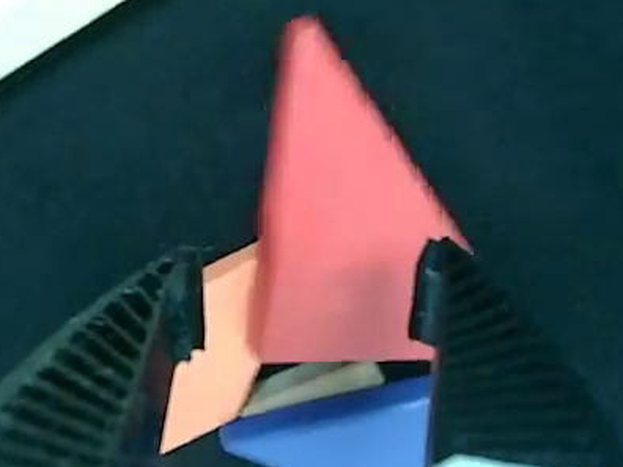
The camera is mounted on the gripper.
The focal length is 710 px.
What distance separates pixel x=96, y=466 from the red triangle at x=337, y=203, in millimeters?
79 millimeters.
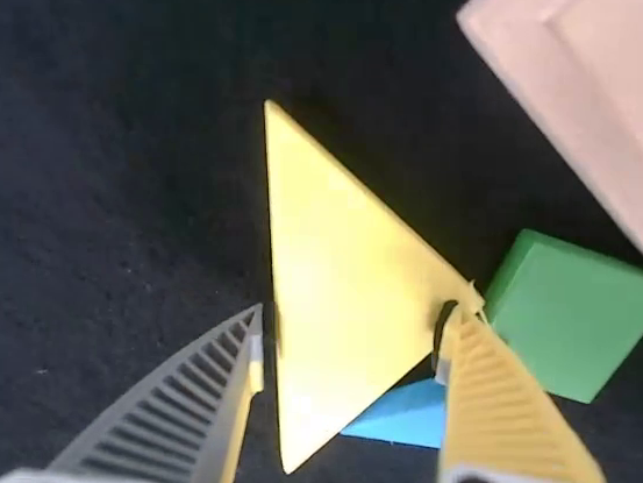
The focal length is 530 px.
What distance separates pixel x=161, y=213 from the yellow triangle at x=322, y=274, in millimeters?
36 millimeters.
